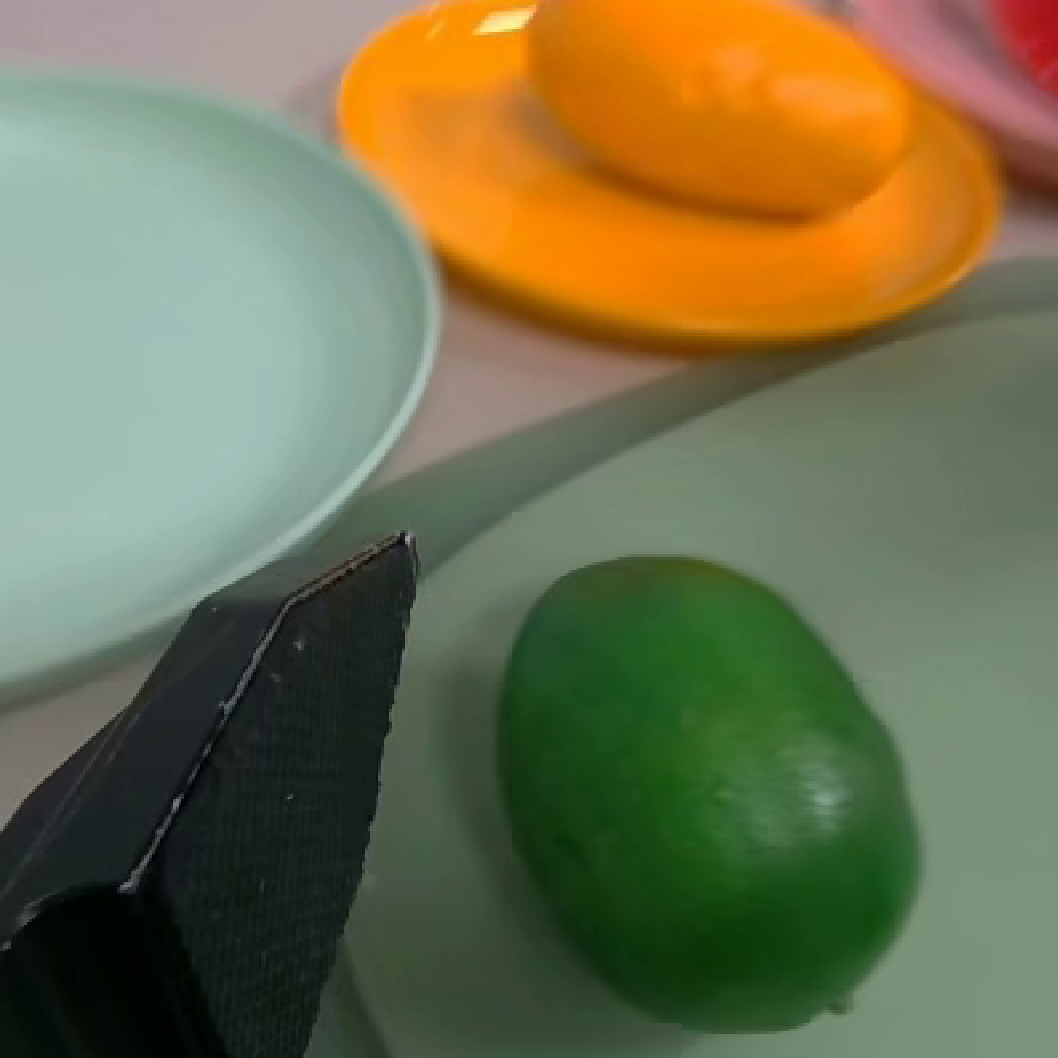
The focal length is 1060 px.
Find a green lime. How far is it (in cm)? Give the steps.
Pixel: (704, 790)
Opposite edges: (590, 566), (815, 1017)
Apparent span = √((815 - 590)² + (1017 - 566)²) = 504 px
Physical span ≈ 7.0 cm
Distance from the camera = focal length × physical span / apparent span = 1060 × 7.0 / 504 = 14.7 cm
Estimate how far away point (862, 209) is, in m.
0.321
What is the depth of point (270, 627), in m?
0.073
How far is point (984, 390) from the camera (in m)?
0.274
